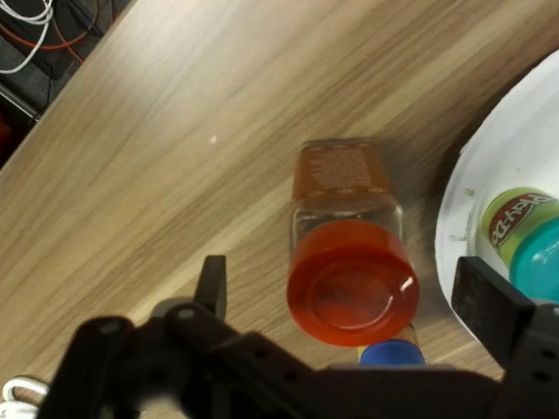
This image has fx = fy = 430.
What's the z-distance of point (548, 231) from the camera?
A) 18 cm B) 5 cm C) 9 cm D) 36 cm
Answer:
A
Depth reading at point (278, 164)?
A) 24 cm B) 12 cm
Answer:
A
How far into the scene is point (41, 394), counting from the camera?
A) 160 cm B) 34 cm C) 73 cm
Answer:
B
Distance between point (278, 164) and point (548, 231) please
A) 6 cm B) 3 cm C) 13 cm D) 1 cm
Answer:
C
